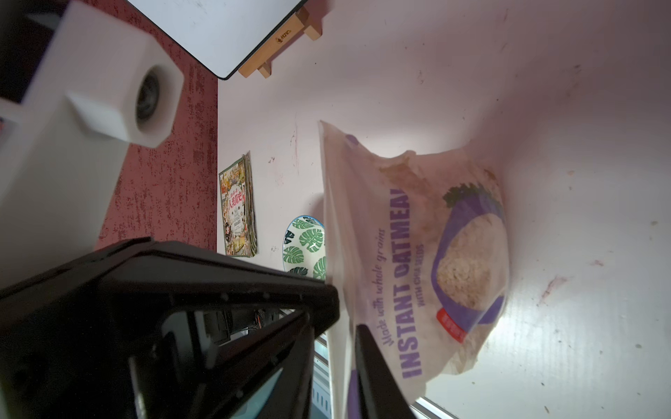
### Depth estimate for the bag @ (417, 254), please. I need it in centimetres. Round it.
It's about 13cm away.

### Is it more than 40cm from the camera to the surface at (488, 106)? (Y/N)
N.

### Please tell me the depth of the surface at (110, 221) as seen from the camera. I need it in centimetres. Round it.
Around 60cm.

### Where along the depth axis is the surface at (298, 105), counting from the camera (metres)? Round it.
It's 0.44m away.

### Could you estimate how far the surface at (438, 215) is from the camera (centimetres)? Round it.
About 13cm.

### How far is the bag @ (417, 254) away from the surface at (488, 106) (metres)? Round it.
The distance is about 0.19m.

